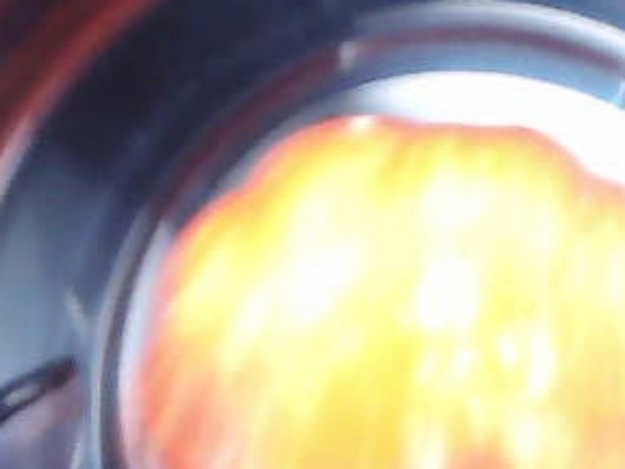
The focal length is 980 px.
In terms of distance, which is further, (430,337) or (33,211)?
(33,211)

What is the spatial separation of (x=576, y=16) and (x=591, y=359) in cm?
10.8

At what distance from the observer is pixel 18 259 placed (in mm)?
188

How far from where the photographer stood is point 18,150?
0.187m

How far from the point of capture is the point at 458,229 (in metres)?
0.111

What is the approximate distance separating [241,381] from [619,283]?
44 millimetres

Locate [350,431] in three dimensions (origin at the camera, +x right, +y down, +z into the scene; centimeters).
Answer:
(0.4, 2.1, 10.6)

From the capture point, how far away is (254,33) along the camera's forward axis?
7.82 inches

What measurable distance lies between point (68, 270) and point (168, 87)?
40 millimetres

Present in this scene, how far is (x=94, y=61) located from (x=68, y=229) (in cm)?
3.2

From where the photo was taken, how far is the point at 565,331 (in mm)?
106

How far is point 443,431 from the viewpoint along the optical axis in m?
0.103

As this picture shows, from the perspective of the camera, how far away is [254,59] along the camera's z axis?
7.93 inches

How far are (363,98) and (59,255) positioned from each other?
69mm

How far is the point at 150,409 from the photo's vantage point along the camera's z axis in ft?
0.384

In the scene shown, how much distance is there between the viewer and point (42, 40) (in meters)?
0.183

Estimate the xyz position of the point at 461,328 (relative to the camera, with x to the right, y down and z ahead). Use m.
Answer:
(0.016, 0.010, 0.107)

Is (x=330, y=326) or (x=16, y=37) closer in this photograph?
(x=330, y=326)

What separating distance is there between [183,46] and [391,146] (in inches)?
3.40

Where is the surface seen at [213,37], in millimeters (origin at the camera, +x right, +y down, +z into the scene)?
(-19, -39, 196)
